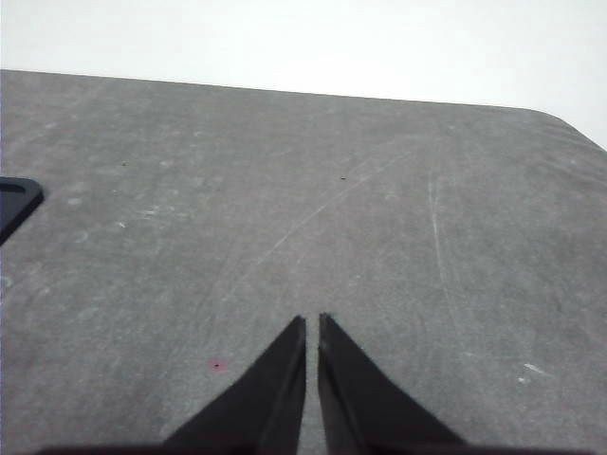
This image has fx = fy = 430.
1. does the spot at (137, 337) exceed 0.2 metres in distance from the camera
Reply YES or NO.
YES
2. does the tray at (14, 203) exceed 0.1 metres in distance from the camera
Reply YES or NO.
YES
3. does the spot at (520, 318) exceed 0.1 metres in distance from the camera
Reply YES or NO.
YES
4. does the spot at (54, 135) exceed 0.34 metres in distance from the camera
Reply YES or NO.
YES
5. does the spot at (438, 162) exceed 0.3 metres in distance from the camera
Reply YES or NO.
YES
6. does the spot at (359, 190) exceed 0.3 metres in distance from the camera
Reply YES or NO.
YES
